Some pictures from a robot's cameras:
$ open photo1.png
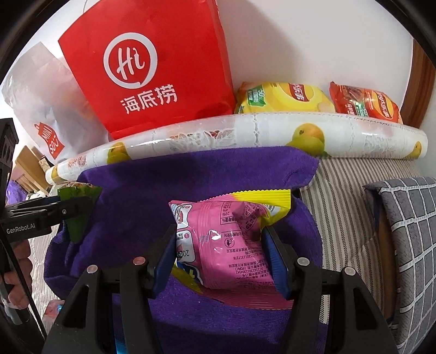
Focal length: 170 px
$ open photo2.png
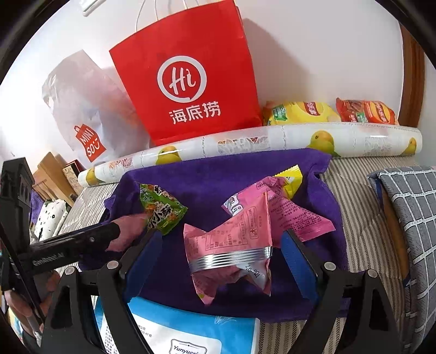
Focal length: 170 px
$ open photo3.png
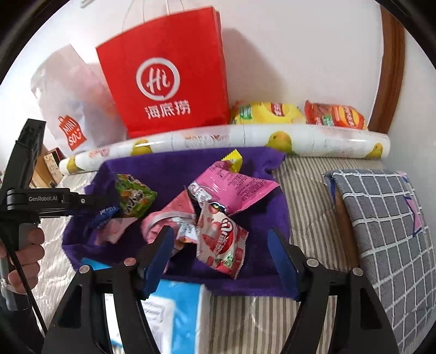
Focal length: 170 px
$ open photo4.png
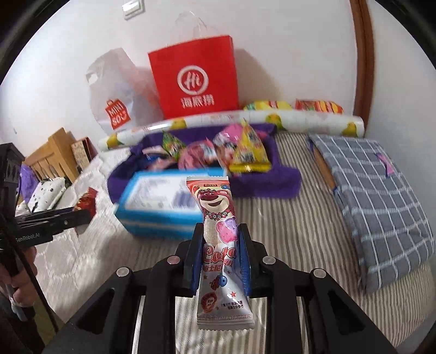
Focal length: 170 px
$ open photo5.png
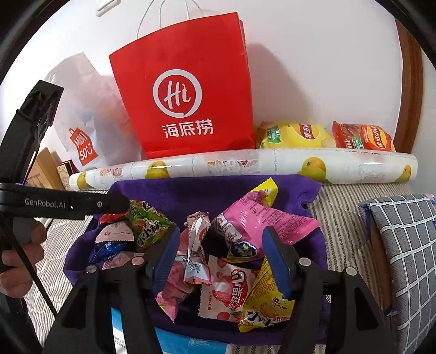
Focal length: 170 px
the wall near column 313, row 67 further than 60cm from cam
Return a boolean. False
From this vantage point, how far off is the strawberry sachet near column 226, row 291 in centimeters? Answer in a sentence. The estimated depth of the strawberry sachet near column 226, row 291 from the camera is 13.8cm.
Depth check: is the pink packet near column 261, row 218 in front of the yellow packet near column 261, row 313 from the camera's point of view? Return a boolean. False
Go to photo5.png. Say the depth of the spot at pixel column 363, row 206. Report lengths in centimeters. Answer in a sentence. From the lens, the spot at pixel column 363, row 206 is about 18.1cm away.
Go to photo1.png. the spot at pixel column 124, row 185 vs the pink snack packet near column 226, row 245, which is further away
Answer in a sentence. Between the pink snack packet near column 226, row 245 and the spot at pixel column 124, row 185, the one that lies farther from the camera is the spot at pixel column 124, row 185.
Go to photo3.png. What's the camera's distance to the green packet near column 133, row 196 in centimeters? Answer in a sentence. Seen from the camera, the green packet near column 133, row 196 lies at a depth of 22.3cm.
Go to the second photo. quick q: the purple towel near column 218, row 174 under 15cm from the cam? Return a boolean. False
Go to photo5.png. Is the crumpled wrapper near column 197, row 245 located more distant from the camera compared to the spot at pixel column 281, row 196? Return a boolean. False
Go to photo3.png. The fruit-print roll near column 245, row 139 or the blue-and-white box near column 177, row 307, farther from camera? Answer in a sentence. Comparing the blue-and-white box near column 177, row 307 and the fruit-print roll near column 245, row 139, the more distant object is the fruit-print roll.
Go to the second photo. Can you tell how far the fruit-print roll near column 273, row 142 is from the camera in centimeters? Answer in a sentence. The camera is separated from the fruit-print roll near column 273, row 142 by 23.1cm.
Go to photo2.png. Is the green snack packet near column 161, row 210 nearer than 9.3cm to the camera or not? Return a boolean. False
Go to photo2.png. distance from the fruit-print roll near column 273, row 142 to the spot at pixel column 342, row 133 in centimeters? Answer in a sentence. The distance of the fruit-print roll near column 273, row 142 from the spot at pixel column 342, row 133 is about 11.9cm.
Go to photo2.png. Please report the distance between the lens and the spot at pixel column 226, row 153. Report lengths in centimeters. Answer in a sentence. The depth of the spot at pixel column 226, row 153 is 24.9cm.
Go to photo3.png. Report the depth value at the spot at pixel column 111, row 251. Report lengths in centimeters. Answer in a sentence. Relative to the camera, the spot at pixel column 111, row 251 sits at a depth of 19.4cm.
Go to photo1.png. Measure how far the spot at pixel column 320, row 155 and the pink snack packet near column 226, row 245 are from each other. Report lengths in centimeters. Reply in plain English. Straight-line distance, the spot at pixel column 320, row 155 to the pink snack packet near column 226, row 245: 16.4cm.
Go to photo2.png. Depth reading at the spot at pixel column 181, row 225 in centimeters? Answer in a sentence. From where the picture was taken, the spot at pixel column 181, row 225 is about 21.5cm away.
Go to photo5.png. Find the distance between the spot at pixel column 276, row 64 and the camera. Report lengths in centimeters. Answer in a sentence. The camera is separated from the spot at pixel column 276, row 64 by 26.7cm.
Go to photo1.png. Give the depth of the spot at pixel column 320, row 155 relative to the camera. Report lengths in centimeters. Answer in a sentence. Along the camera's viewing axis, the spot at pixel column 320, row 155 is 18.0cm out.
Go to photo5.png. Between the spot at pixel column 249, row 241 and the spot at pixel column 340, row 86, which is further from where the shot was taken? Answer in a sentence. When the spot at pixel column 340, row 86 and the spot at pixel column 249, row 241 are compared by camera distance, the farther is the spot at pixel column 340, row 86.
